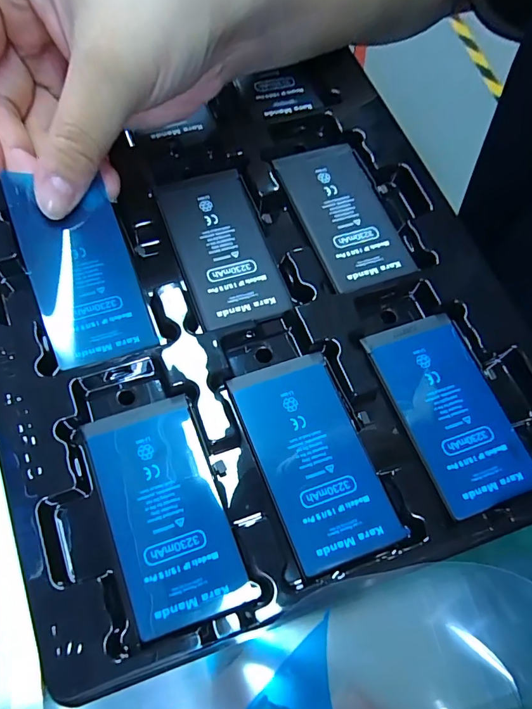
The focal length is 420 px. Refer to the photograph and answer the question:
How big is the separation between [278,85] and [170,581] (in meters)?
0.262

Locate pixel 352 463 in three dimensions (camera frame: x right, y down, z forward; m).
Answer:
(0.034, 0.048, 0.165)

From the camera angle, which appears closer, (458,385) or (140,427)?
(140,427)

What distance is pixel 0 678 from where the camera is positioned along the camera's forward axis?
169mm

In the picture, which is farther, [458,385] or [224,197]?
[224,197]

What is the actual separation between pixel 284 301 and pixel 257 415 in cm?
5.7

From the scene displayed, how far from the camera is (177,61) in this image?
0.180 meters

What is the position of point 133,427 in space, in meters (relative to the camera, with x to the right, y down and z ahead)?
(-0.055, 0.033, 0.162)

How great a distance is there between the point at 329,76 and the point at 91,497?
0.255 metres

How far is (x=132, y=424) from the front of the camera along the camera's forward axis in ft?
0.534

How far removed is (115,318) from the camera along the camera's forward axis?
18.5cm

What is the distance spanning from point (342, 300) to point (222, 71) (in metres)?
0.113

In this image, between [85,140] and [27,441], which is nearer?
[27,441]

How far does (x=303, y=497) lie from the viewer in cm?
15.6

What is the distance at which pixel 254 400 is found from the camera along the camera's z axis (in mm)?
174

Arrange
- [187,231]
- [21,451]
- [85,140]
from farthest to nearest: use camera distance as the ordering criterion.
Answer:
[187,231]
[85,140]
[21,451]

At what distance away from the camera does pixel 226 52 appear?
0.206 metres

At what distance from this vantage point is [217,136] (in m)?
0.243

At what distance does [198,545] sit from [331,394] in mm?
83

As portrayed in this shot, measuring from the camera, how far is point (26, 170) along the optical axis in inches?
7.15

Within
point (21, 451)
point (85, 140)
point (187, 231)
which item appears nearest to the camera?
point (21, 451)

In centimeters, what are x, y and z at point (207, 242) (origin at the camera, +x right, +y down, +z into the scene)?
(-2.9, -4.7, 21.1)

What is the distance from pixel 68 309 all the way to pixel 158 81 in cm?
9.3
